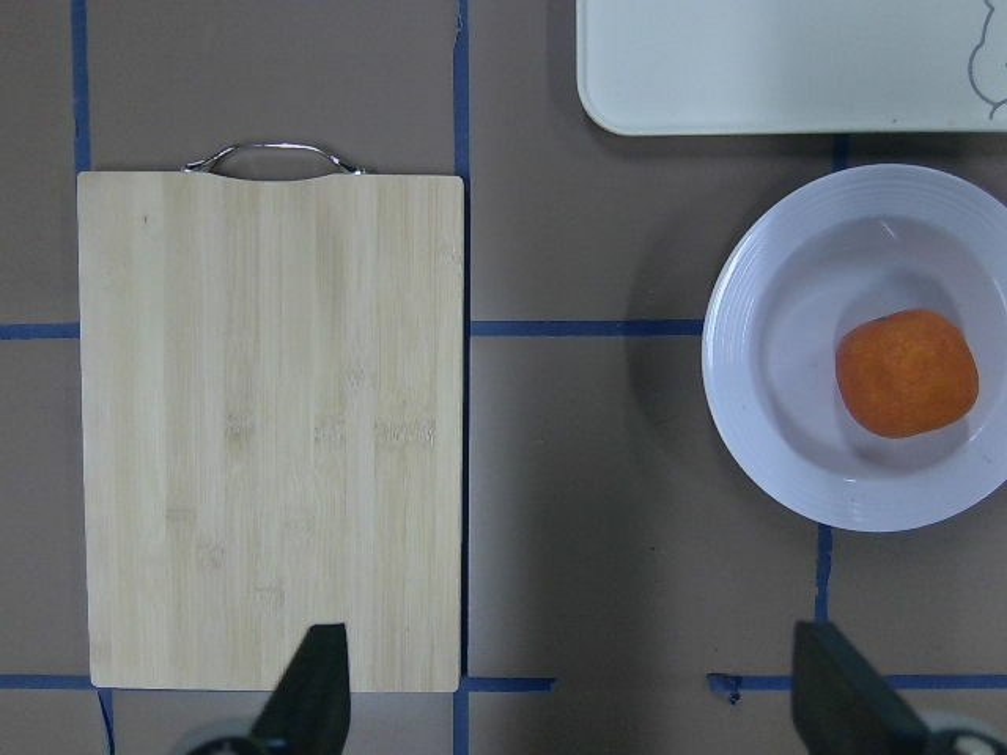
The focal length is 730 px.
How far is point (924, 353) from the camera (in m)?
0.400
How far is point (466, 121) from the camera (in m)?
0.457
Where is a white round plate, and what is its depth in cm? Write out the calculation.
Position in the image: (869, 243)
Edge pixels: (854, 169), (854, 529)
Size in the image = 529 - 169 = 360 px
Physical size ≈ 21.8 cm
Depth = focal length * physical size / size in the image = 730 * 21.8 / 360 = 44.2 cm
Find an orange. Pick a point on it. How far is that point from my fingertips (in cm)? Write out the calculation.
Where the fingertips would meet: at (564, 641), depth ≈ 16.0 cm
Orange: at (907, 376), depth ≈ 40.2 cm
Ahead = object depth - fingertip depth = 40.2 - 16.0 = 24.2 cm
Right of the fingertips ≈ 20.7 cm
Down from the fingertips ≈ -5.8 cm
Total distance = sqrt(ahead^2 + right^2 + down^2) = sqrt(24.2^2 + 20.7^2 + (-5.8)^2) = 32.4 cm
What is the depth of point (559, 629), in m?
0.482
